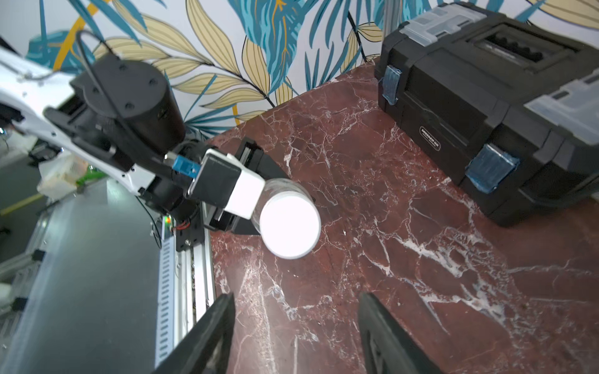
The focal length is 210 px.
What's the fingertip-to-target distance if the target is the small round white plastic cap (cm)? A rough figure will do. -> Roughly 5 cm.
